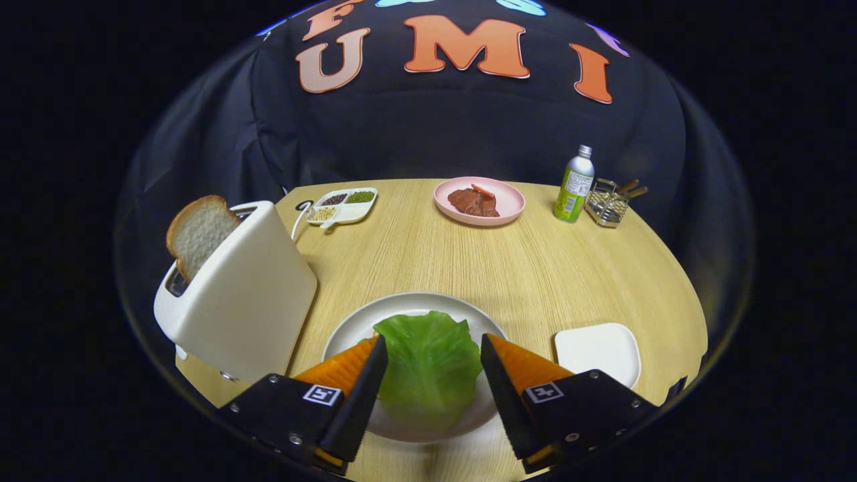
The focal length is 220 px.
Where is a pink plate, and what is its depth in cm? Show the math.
Pixel: (510, 198)
Edge pixels: (434, 197), (525, 204)
Apparent size = √((525 - 434)² + (204 - 197)²) = 91 px
Physical size ≈ 21.1 cm
Distance from the camera = focal length × physical size / apparent size = 220 × 21.1 / 91 = 51.0 cm
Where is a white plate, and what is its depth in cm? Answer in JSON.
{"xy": [406, 303], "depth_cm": 26.0}
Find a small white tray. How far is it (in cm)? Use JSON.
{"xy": [352, 211], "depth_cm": 45.4}
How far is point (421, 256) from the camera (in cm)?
36.0
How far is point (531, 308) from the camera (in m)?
0.271
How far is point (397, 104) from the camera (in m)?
0.526
